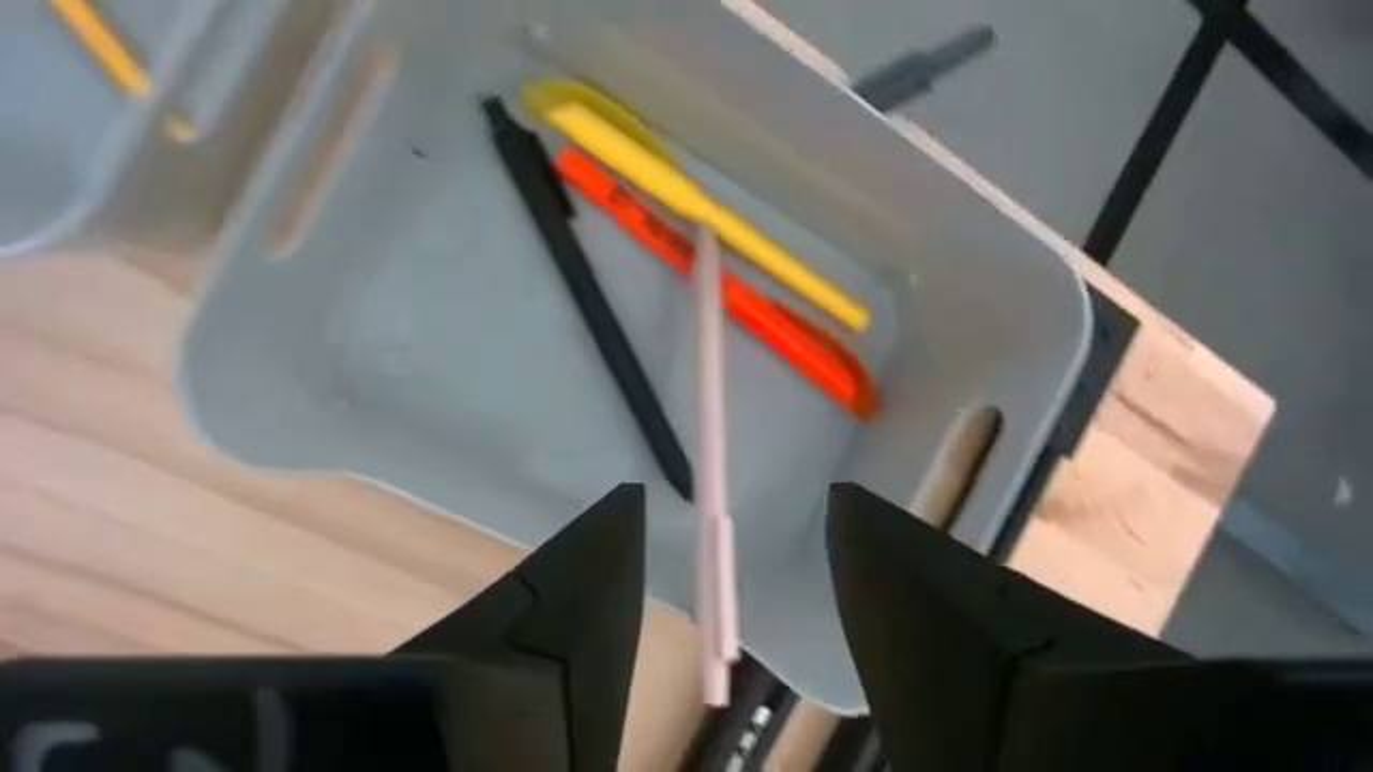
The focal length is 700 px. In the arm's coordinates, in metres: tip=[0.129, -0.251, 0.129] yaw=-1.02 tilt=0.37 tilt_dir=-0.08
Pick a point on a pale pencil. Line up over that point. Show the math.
Pale pencil: pixel (709, 429)
Where the gripper would land: (623, 421)
Error right in the picture ≈ 0.026 m
Error up in the picture ≈ -0.001 m
Picture right, in the arm's axes = (cos(yaw), sin(yaw)) = (cos(-1.02), sin(-1.02)) = (0.523, -0.852)
Picture up, in the arm's axes = (-sin(yaw), cos(yaw)) = (0.852, 0.523)
Move = error right × picture right + error up × picture up = 0.026 × (0.523, -0.852) + (-0.001) × (0.852, 0.523) = (0.013, -0.023) m
Target = tip + move = (0.129, -0.251) + (0.013, -0.023) = (0.142, -0.274) m
Distance to move = √(0.013² + (-0.023)²) = 0.026 m
Lined up before moving (within 0.02 m)? 0.026 ≥ 0.02, so no
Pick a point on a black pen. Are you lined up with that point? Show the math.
Black pen: pixel (591, 301)
Where the gripper would land: (623, 421)
Error right in the picture ≈ -0.011 m
Error up in the picture ≈ 0.041 m
Picture right, in the arm's axes = (cos(yaw), sin(yaw)) = (cos(-1.02), sin(-1.02)) = (0.523, -0.852)
Picture up, in the arm's axes = (-sin(yaw), cos(yaw)) = (0.852, 0.523)
Move = error right × picture right + error up × picture up = -0.011 × (0.523, -0.852) + 0.041 × (0.852, 0.523) = (0.029, 0.031) m
Target = tip + move = (0.129, -0.251) + (0.029, 0.031) = (0.158, -0.220) m
Distance to move = √(0.029² + 0.031²) = 0.042 m
Lined up (within 0.02 m)? 0.042 ≥ 0.02, so no
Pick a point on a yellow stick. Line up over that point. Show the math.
Yellow stick: pixel (698, 204)
Where the gripper would land: (623, 421)
Error right in the picture ≈ 0.022 m
Error up in the picture ≈ 0.072 m
Picture right, in the arm's axes = (cos(yaw), sin(yaw)) = (cos(-1.02), sin(-1.02)) = (0.523, -0.852)
Picture up, in the arm's axes = (-sin(yaw), cos(yaw)) = (0.852, 0.523)
Move = error right × picture right + error up × picture up = 0.022 × (0.523, -0.852) + 0.072 × (0.852, 0.523) = (0.073, 0.019) m
Target = tip + move = (0.129, -0.251) + (0.073, 0.019) = (0.202, -0.232) m
Distance to move = √(0.073² + 0.019²) = 0.075 m
Lined up before moving (within 0.02 m)? 0.075 ≥ 0.02, so no
